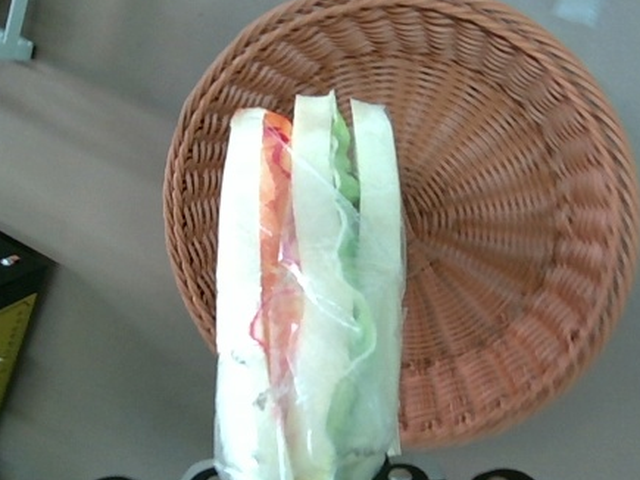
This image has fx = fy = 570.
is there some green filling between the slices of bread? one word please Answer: yes
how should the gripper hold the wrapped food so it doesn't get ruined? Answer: gently, without squeezing it
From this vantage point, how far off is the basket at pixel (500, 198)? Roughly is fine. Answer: 37 cm
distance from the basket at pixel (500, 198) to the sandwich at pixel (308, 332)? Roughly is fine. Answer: 27 cm
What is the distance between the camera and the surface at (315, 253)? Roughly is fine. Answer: 14 cm
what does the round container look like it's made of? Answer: it looks like it's made of woven wicker.
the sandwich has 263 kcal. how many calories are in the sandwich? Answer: 263 kcal
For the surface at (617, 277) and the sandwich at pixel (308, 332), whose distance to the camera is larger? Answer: the surface at (617, 277)
